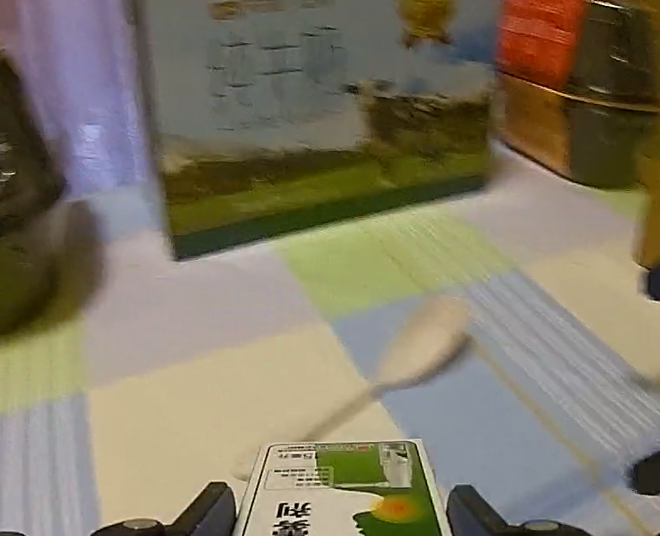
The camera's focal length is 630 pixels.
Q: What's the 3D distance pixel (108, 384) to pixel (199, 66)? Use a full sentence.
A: The straight-line distance between pixel (108, 384) and pixel (199, 66) is 0.202 m.
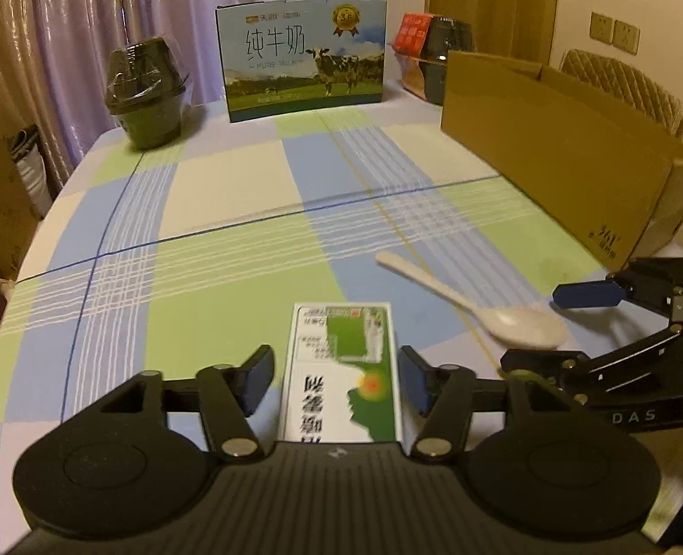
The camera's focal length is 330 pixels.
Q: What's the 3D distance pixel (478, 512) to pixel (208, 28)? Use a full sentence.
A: The straight-line distance between pixel (478, 512) and pixel (208, 28) is 1.538 m.
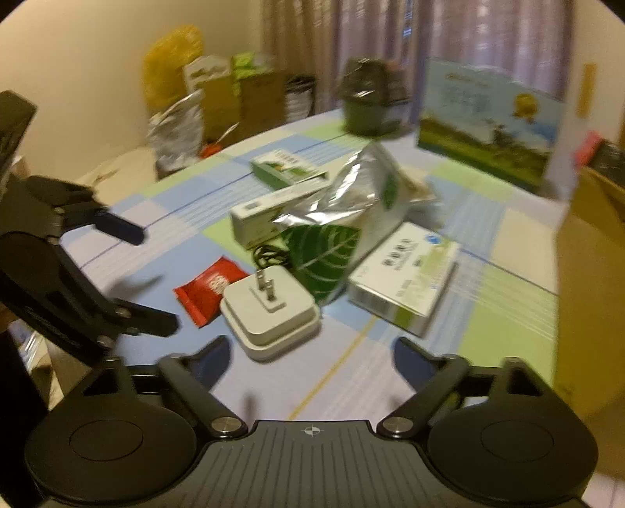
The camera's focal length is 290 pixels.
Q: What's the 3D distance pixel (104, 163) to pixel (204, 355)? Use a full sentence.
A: The straight-line distance between pixel (104, 163) and pixel (204, 355) is 1.769 m.
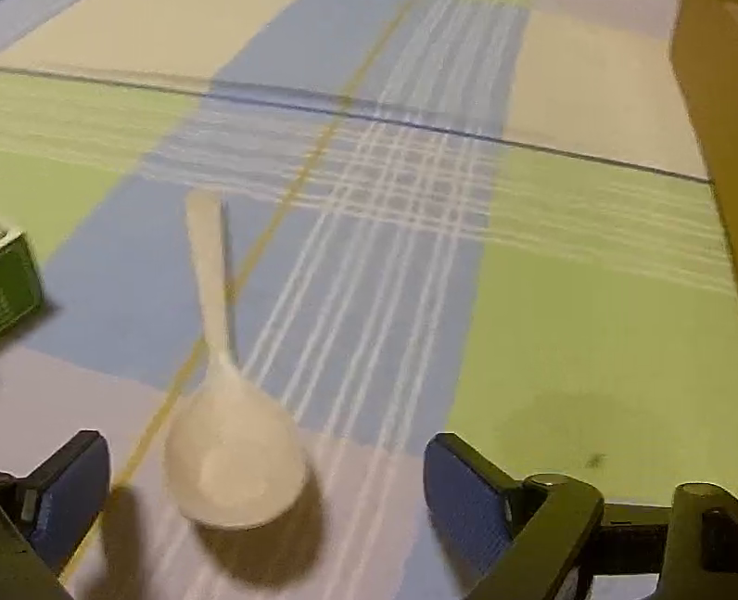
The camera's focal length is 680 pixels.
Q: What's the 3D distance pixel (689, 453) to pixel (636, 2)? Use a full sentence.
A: The straight-line distance between pixel (689, 453) and pixel (636, 2) is 0.388 m.
